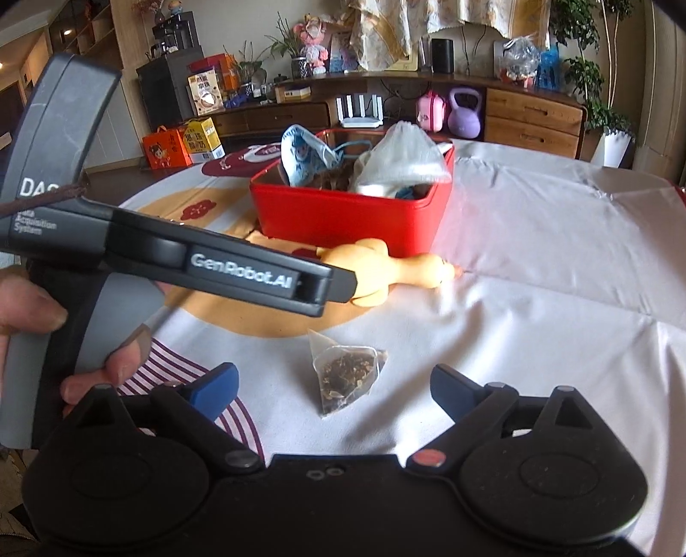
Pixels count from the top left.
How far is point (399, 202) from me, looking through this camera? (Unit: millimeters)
about 238 mm
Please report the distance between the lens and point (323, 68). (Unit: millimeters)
about 1608 mm
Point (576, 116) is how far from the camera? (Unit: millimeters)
about 1003 mm
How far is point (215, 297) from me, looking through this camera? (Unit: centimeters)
about 27.3 cm
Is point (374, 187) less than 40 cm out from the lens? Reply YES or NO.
YES
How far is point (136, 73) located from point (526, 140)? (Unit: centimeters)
about 295.4 cm
